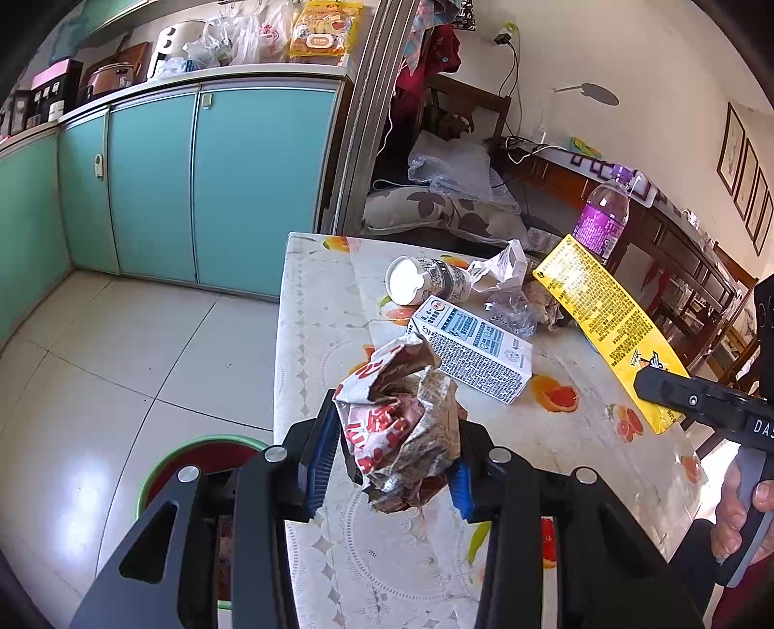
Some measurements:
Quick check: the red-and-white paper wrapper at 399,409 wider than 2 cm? Yep.
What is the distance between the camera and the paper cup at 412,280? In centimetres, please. About 31 cm.
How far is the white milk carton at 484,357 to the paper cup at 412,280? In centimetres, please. About 12 cm.
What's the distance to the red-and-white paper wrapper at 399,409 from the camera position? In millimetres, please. About 85 mm.
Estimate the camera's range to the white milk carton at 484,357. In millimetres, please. About 226 mm.
